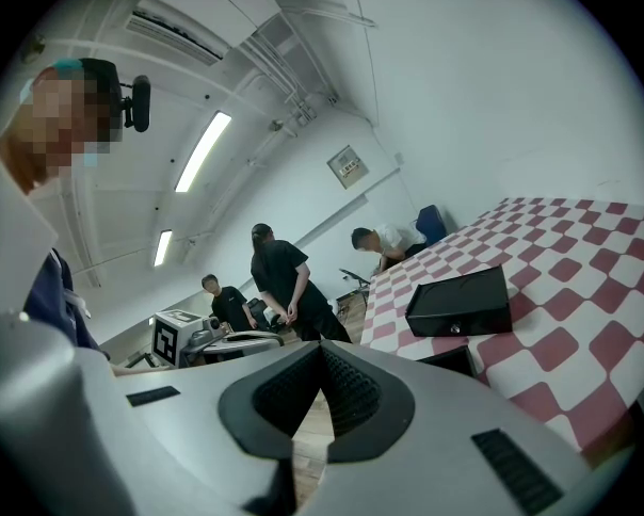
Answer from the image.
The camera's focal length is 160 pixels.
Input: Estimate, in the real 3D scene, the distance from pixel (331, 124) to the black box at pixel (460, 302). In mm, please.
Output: 2981mm
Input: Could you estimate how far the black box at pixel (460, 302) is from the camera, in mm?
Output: 293mm
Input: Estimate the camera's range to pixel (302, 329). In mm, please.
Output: 1133mm
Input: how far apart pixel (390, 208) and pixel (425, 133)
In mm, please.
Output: 1336mm
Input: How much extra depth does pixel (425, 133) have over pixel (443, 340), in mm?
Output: 713mm
